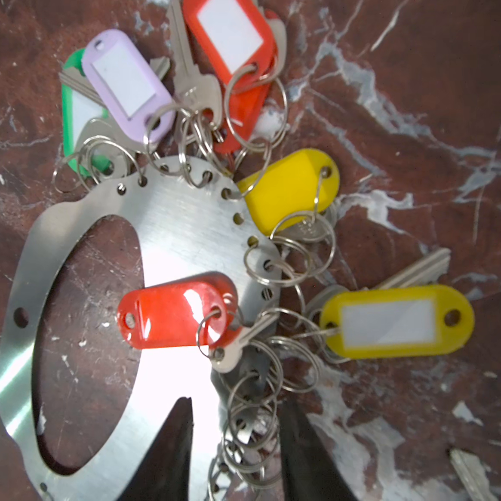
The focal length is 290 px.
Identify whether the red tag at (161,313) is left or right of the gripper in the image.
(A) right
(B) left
B
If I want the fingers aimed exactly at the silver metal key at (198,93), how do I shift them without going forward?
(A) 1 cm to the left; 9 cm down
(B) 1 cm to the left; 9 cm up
B
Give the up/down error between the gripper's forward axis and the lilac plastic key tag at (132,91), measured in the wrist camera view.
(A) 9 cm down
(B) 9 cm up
B
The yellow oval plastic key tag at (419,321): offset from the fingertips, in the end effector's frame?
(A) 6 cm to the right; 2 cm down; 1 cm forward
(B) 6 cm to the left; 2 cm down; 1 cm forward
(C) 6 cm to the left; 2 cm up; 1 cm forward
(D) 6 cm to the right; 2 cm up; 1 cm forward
D
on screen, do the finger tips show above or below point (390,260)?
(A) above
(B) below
B
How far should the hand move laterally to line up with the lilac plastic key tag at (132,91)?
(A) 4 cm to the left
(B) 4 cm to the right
A
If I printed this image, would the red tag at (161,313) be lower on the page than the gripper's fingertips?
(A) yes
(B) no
B
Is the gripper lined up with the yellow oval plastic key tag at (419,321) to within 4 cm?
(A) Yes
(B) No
B
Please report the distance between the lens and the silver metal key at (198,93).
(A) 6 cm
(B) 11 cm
B
